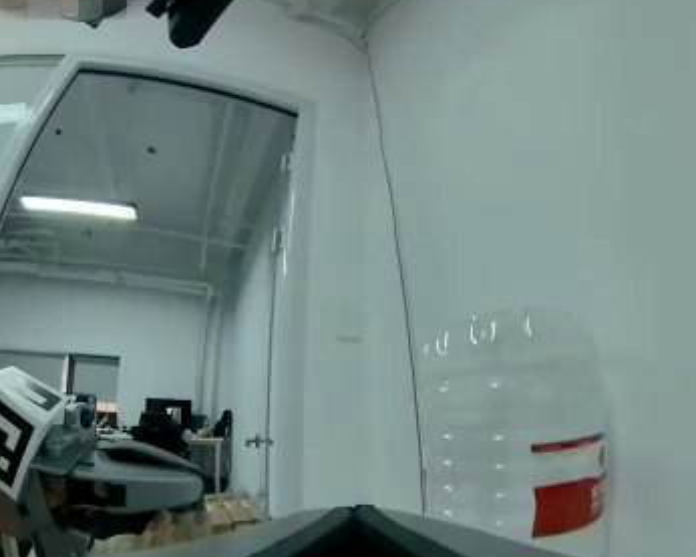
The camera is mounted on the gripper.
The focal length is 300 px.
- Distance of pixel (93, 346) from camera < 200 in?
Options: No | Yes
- Yes
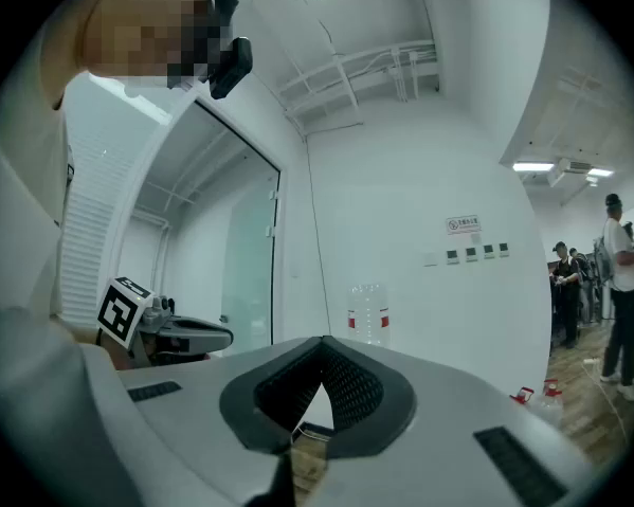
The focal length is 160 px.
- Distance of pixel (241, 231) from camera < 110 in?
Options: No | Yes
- Yes
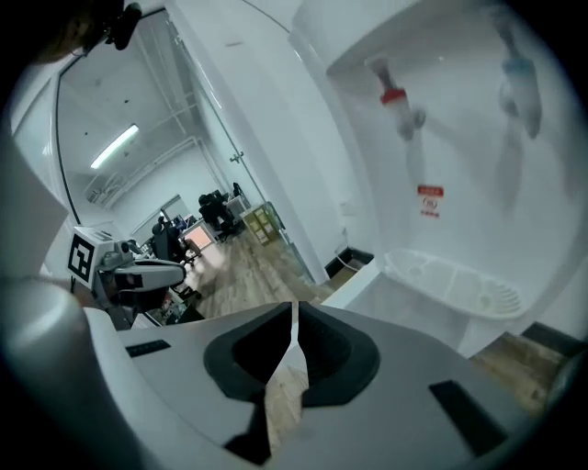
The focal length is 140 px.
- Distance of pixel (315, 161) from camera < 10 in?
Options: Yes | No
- No
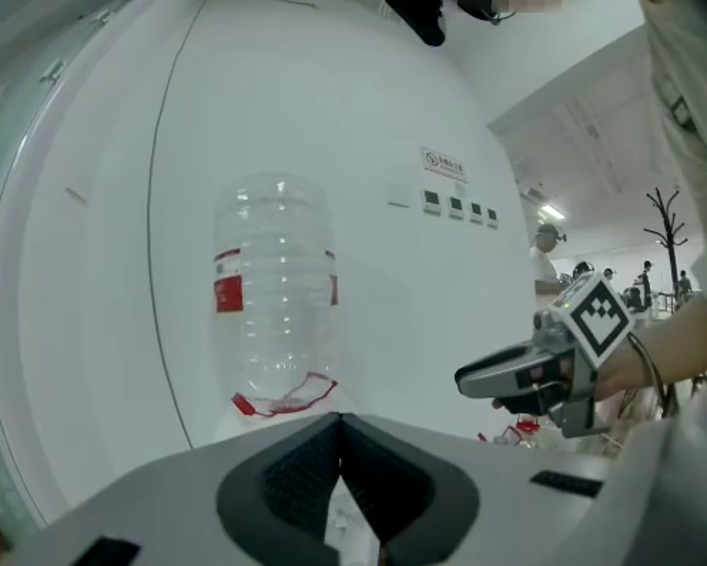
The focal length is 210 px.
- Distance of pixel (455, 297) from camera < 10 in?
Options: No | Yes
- No
